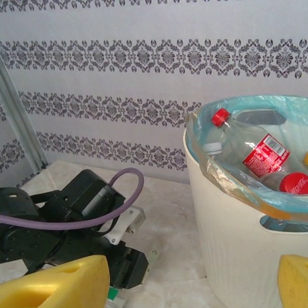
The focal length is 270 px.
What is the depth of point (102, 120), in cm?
74.1
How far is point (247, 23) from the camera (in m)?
0.492
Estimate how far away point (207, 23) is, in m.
0.515
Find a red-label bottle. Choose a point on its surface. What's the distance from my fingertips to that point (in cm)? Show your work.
Where the fingertips would meet: pixel (192, 268), depth ≈ 9.3 cm
Red-label bottle: pixel (262, 154), depth ≈ 39.7 cm
Forward = object depth - fingertip depth = 39.7 - 9.3 = 30.4 cm
Right of the fingertips ≈ 10.5 cm
Down from the fingertips ≈ -5.4 cm
Straight-line distance = sqrt(forward^2 + right^2 + down^2) = sqrt(30.4^2 + 10.5^2 + (-5.4)^2) = 32.6 cm
